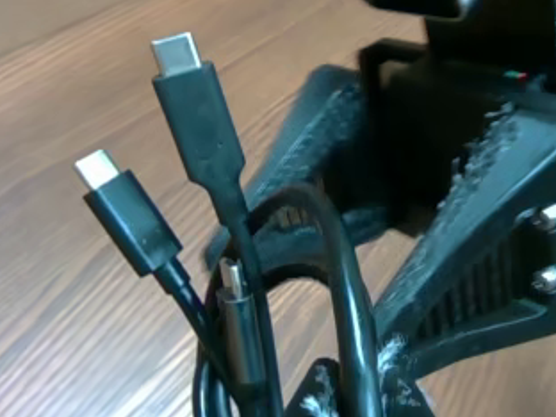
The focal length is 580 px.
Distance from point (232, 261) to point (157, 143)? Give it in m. That's roughly 0.519 metres.
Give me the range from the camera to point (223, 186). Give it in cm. I'd say 12.1 centimetres.
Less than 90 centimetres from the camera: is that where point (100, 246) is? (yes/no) Yes.
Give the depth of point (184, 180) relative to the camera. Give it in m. About 0.607 metres.
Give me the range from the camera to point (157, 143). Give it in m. Its depth is about 0.633 metres.
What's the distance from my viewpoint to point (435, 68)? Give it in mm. 177 millimetres, roughly.
